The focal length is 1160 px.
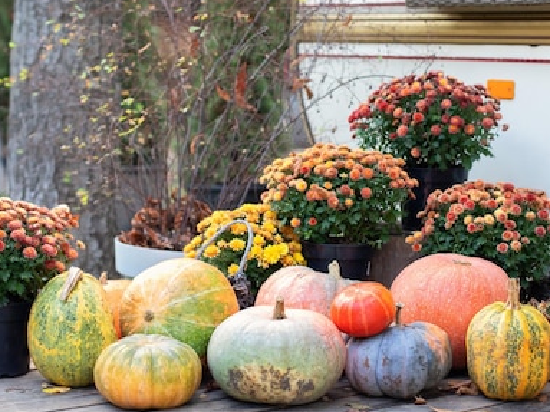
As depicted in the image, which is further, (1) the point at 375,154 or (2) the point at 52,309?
(1) the point at 375,154

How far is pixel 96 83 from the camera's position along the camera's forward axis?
703 cm

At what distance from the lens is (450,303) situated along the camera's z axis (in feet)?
15.3

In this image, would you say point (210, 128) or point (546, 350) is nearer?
point (546, 350)

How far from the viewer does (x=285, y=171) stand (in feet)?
17.5

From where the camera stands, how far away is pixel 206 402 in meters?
4.24

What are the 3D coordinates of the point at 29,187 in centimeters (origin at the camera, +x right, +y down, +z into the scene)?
(-158, -12, 747)

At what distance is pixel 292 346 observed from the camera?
13.5ft

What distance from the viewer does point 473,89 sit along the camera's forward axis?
5.55m

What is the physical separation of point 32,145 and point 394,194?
2.99m

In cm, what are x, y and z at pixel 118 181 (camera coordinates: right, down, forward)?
(-88, -14, 649)

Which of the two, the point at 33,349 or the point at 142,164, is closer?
the point at 33,349

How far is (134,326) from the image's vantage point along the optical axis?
460cm

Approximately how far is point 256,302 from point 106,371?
906 millimetres

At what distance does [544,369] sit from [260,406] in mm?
1035

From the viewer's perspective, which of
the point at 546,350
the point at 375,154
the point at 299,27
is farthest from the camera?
the point at 299,27

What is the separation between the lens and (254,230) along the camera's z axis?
5.21m

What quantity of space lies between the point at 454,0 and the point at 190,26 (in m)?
1.47

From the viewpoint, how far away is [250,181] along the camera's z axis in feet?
20.9

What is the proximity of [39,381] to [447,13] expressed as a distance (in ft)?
9.31

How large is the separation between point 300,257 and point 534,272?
1.04 m

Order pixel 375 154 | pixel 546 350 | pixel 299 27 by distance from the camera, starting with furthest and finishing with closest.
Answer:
pixel 299 27 > pixel 375 154 > pixel 546 350

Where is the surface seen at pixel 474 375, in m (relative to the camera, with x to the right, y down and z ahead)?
(0.74, 0.63, 4.30)
